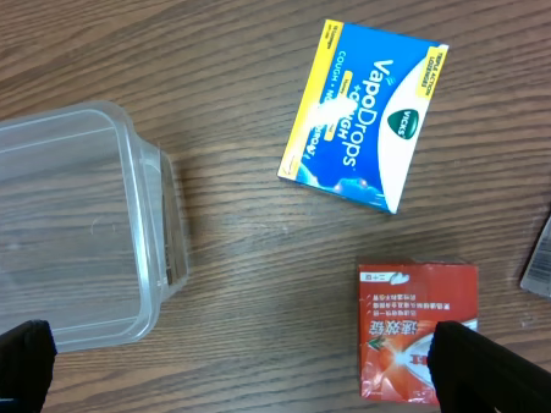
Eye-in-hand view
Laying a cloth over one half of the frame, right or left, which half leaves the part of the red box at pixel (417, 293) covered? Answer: Right.
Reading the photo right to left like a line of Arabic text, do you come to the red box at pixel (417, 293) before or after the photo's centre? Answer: Before.
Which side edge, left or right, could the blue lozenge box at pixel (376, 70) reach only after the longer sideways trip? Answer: Left.
